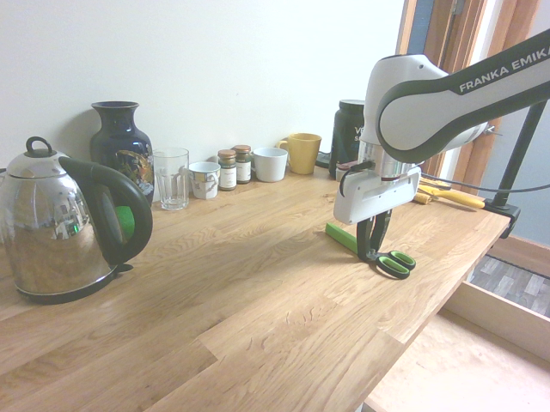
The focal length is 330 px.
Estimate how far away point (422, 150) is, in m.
0.399
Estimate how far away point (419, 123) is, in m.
0.385
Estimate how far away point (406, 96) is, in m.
0.393
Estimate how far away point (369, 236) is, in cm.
60.3
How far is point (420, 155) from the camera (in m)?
0.407
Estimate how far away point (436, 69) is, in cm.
46.8
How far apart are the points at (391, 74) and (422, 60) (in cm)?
4.5
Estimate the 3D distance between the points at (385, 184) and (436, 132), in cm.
19.7
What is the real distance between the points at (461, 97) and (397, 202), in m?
0.278
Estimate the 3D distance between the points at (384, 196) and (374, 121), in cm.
13.3
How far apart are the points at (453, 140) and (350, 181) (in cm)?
16.1
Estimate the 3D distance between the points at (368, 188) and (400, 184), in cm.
9.3
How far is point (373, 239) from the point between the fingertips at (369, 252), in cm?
2.9
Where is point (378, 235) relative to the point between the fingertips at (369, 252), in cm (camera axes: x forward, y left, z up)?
-0.4, -1.7, 3.3
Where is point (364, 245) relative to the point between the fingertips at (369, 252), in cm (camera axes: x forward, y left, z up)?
-3.8, 1.9, 1.9
